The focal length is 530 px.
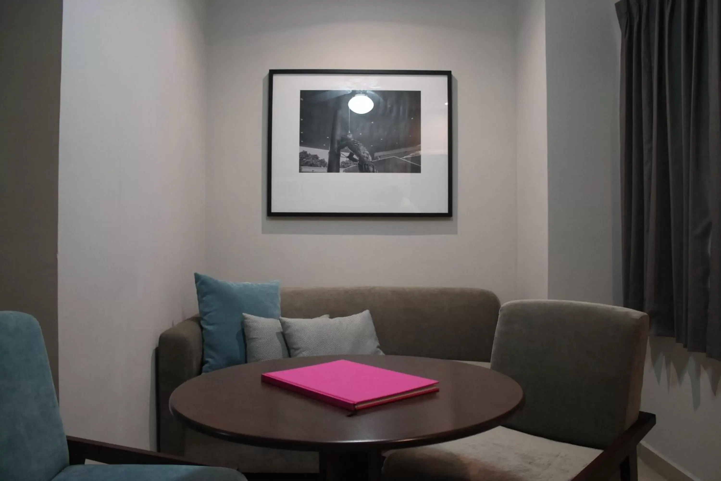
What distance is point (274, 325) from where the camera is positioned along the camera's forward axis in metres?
2.60

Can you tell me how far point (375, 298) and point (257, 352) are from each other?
0.80 metres

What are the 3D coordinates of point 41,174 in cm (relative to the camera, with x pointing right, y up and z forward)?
(-99, 20, 165)

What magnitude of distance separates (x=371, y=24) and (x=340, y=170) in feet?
3.15

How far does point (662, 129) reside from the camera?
2.43 m

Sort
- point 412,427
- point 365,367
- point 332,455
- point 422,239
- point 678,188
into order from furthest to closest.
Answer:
point 422,239, point 678,188, point 365,367, point 332,455, point 412,427

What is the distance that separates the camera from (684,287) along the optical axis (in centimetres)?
227

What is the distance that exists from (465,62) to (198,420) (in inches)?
117

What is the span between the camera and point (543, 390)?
5.51ft

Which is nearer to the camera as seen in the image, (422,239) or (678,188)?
(678,188)

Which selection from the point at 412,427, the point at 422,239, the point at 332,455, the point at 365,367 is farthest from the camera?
the point at 422,239

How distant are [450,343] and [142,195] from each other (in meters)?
1.75

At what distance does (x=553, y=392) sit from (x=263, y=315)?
150 centimetres

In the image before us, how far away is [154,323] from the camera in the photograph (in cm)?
242

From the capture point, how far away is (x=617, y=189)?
2867 millimetres

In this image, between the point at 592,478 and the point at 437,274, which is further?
the point at 437,274

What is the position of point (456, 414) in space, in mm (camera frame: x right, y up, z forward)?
(198, -357, 1099)

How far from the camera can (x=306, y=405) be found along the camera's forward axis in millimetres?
1153

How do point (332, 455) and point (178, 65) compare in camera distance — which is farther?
point (178, 65)

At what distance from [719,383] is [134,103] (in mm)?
2670

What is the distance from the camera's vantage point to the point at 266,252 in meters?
3.35

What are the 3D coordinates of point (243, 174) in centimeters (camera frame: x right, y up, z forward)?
(-74, 41, 336)

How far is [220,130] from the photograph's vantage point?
337cm
